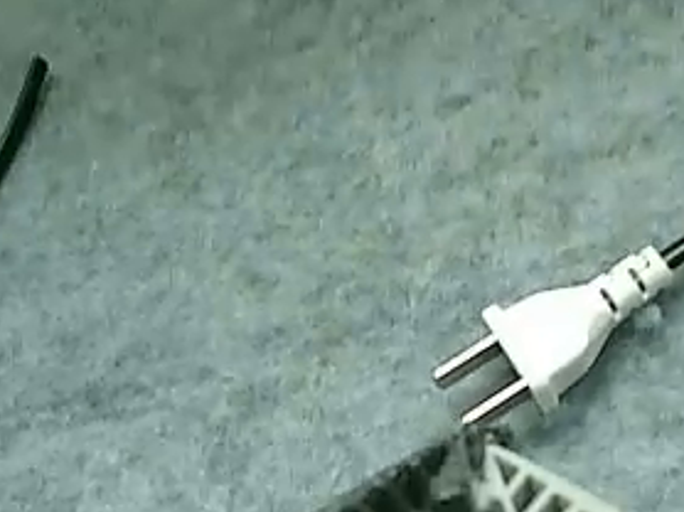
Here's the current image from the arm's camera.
1. How do the surface at (173, 151) and the surface at (456, 336) compare, which is closer to the camera?
1) the surface at (456, 336)
2) the surface at (173, 151)
1
2. Between the loose white two-prong plug at (547, 343) and the surface at (173, 151), what's the distance?
1) 0.22 m
2) 0.13 m
3) 0.07 m
2
3. Please estimate how far the surface at (114, 466) lies from the surface at (456, 336).
1) 0.16 m
2) 0.09 m
2
4. How far does the camera sit from the loose white two-prong plug at (547, 343)?
1) 0.05 m
2) 0.08 m
3) 0.13 m
4) 0.22 m
4
5. what depth is the surface at (279, 449) at
1) 0.12 m
2) 0.25 m
3) 1.14 m
4) 0.53 m
2
6. What's the front-to-back distance from the surface at (549, 116) to the surface at (131, 210), relative to the camera?
0.04 m
